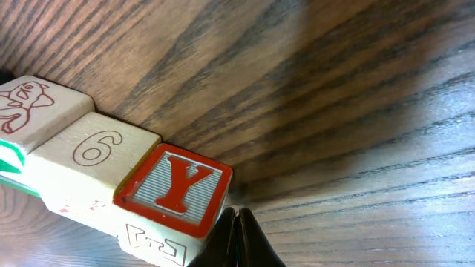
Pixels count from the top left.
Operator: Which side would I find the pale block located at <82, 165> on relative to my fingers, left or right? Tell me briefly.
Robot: Easy: left.
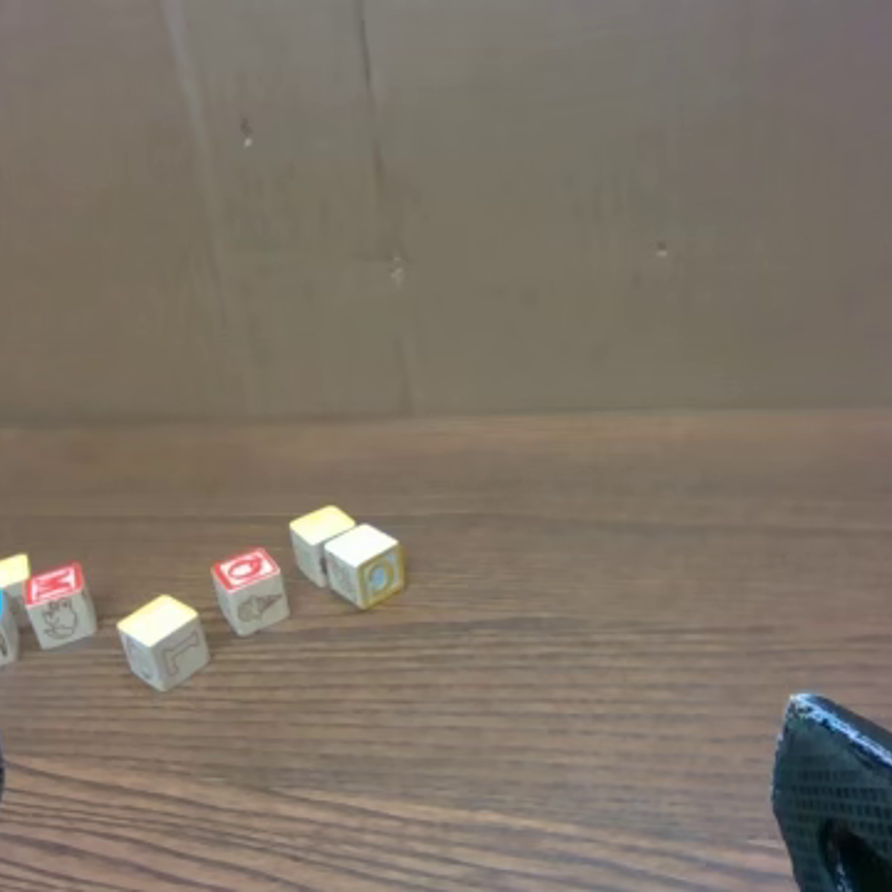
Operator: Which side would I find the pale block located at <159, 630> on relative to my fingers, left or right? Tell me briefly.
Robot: Easy: left.
